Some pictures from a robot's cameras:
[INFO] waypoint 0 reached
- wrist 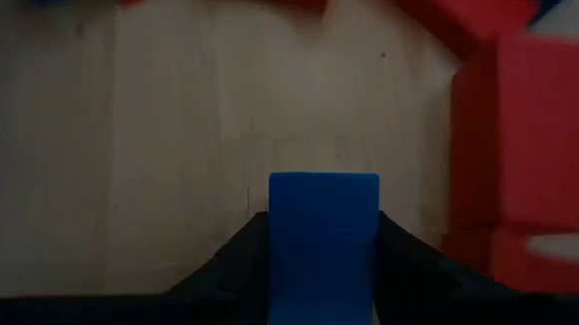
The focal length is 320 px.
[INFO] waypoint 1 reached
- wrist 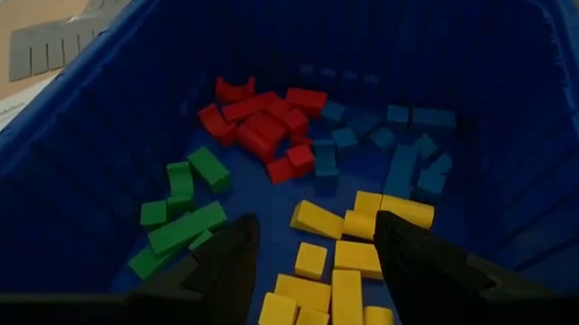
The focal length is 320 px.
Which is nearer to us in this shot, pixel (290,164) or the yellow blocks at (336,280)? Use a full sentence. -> Pixel (290,164) and the yellow blocks at (336,280) differ in depth, and the closer of them is the yellow blocks at (336,280).
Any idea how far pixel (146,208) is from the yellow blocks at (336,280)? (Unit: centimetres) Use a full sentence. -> Measured in 3D, the distance from pixel (146,208) to the yellow blocks at (336,280) is 24.5 centimetres.
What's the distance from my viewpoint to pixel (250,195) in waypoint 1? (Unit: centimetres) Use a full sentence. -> The distance from the camera to pixel (250,195) in waypoint 1 comes out to 43.0 centimetres.
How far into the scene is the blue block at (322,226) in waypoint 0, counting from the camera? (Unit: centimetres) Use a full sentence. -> The distance between the lens and the blue block at (322,226) in waypoint 0 is 9.0 centimetres.
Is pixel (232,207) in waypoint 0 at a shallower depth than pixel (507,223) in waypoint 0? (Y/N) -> N.
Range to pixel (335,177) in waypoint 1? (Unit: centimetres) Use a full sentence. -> Seen from the camera, pixel (335,177) in waypoint 1 lies at a depth of 41.3 centimetres.
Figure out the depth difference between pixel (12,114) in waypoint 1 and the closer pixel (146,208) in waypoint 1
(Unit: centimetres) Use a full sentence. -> Relative to the camera, pixel (12,114) in waypoint 1 is deeper than pixel (146,208) in waypoint 1 by 13.9 centimetres.
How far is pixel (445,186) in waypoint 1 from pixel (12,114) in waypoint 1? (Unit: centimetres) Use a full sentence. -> The distance of pixel (445,186) in waypoint 1 from pixel (12,114) in waypoint 1 is about 68.7 centimetres.
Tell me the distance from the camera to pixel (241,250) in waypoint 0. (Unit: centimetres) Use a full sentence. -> The distance between the lens and pixel (241,250) in waypoint 0 is 7.4 centimetres.
